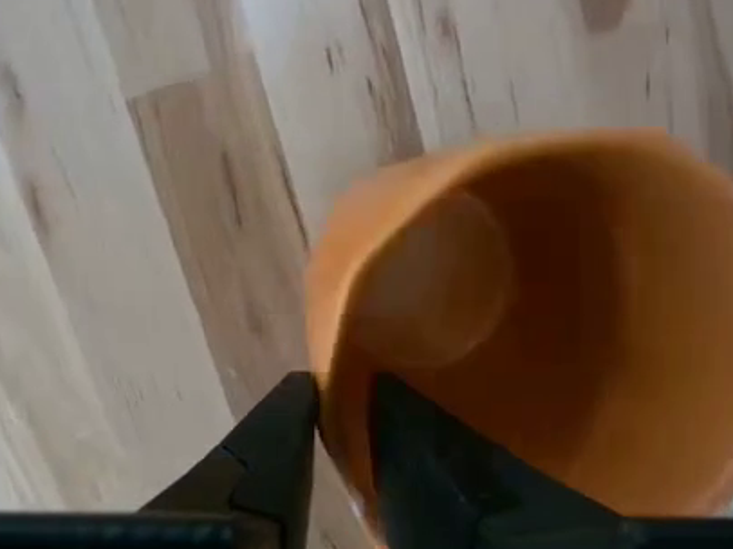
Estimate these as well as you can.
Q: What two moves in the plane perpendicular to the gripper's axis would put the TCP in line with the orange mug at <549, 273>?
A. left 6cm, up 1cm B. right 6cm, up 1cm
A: B.
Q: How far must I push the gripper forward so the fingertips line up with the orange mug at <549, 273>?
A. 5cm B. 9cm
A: A.
